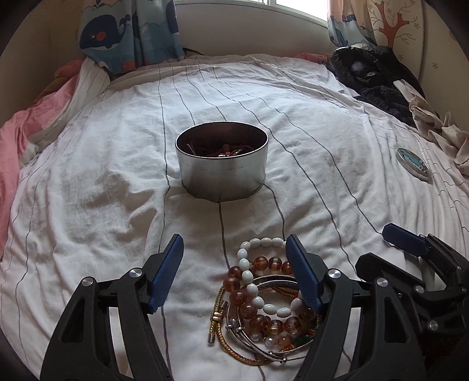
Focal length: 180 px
What's the actual width across the round silver tin? -> 89 mm or so.
At what distance from the camera does the bed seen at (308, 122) appear? -> 292 mm, roughly.
